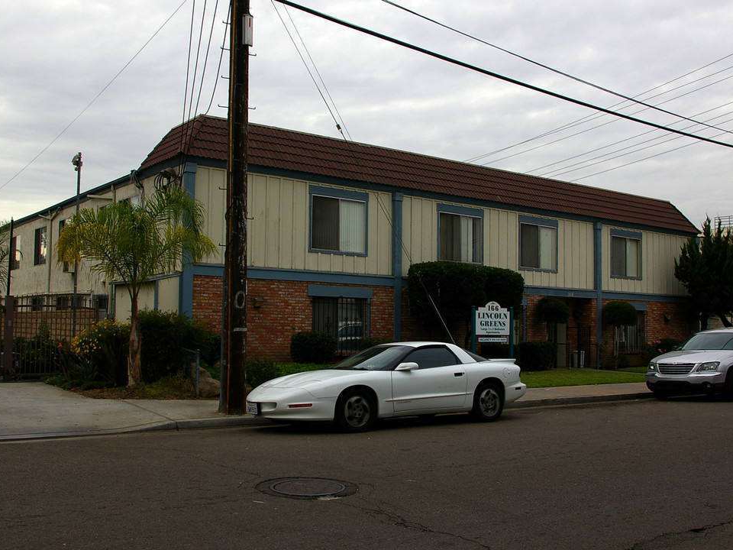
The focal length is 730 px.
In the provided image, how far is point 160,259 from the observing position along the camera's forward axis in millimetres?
14064

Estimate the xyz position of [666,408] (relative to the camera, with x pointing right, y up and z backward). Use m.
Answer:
(5.88, -2.61, -14.68)

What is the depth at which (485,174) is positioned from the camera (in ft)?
78.1

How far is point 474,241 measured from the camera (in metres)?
22.7

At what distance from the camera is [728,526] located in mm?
6041

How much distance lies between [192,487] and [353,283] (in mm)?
13154

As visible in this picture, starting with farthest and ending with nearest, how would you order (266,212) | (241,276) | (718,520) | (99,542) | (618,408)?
(266,212) → (618,408) → (241,276) → (718,520) → (99,542)

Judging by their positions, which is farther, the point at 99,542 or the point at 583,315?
the point at 583,315

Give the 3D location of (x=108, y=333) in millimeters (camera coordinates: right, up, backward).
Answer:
(-5221, -1180, -14627)

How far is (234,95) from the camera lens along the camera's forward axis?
1222 centimetres

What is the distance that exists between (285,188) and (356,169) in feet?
7.97

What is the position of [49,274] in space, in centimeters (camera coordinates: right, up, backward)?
(-1108, 1, -2519)

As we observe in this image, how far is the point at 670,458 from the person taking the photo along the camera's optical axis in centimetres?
885

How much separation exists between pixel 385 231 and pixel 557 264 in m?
7.47

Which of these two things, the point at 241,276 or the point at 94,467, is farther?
the point at 241,276

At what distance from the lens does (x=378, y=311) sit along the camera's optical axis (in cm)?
2030

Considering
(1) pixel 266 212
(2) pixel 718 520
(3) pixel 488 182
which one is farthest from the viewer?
(3) pixel 488 182

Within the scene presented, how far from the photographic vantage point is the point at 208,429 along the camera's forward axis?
11115mm

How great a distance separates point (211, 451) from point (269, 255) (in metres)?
9.74

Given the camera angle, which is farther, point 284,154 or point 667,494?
point 284,154

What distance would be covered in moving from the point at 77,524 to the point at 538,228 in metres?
21.1

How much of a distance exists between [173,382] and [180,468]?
696cm

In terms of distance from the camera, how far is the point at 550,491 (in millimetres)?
7022
